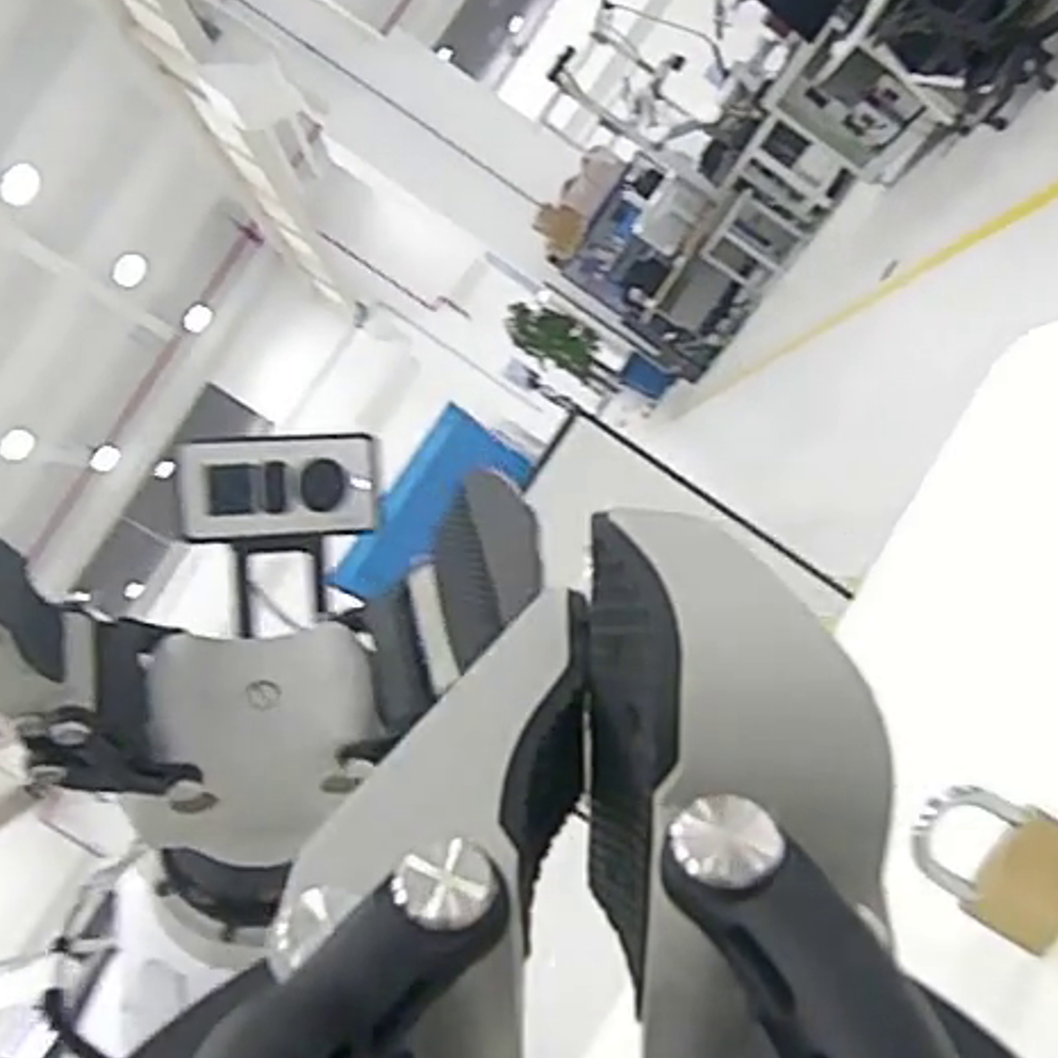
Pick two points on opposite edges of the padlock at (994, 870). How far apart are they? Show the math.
Real span ≈ 4.3 cm
Edge pixels: (968, 916), (1032, 806)
Span in the image = √((1032 - 968)² + (916 - 806)²) = 127 px
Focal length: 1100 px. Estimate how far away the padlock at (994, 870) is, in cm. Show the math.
Distance from the camera = focal length · real span / span in the image = 1100 · 4.3 / 127 = 37.2 cm
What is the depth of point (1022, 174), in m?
3.824
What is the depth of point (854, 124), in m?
5.240
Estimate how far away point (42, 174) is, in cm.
515.5
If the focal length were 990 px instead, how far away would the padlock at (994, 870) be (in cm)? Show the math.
Distance from the camera = focal length · real span / span in the image = 990 · 4.3 / 127 = 33.5 cm
